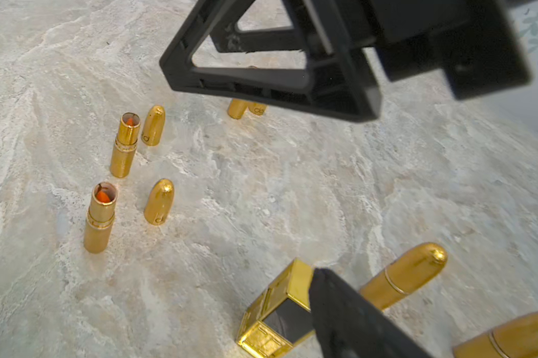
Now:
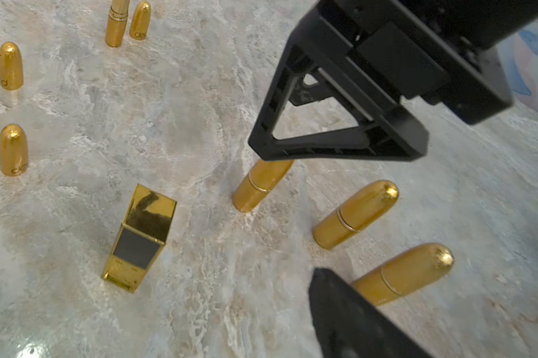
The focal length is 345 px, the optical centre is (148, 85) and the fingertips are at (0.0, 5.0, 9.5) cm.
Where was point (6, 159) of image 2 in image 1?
[153, 208]
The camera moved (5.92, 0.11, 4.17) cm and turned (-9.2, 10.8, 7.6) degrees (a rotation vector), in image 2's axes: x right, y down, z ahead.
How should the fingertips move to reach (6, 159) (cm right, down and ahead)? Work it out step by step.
In image 1: (153, 208)
Lens distortion: small
With the camera's turn undone = (153, 208) rotated by (9.2, -10.8, -7.6) degrees = (101, 152)
Shift in x = 101 - 6 = 95 px
Pixels from centre = 101 - 148 = -47 px
Depth = (focal length * move right - pixels from centre * move ahead) / shift = (345 * 5.92 - (-47) * 4.17) / 95 = (2042.4 - (-195.99)) / 95 = 2238.39 / 95 = 23.6 cm
Right of the camera ≈ -9.7 cm
Down from the camera ≈ 4.7 cm
From the fingertips = (right, down, depth) - fingertips = (-9.7, 4.7, 23.6) - (0.0, 5.0, 9.5) = (-9.7, -0.3, 14.1) cm
Would the fingertips close on that exact spot? no
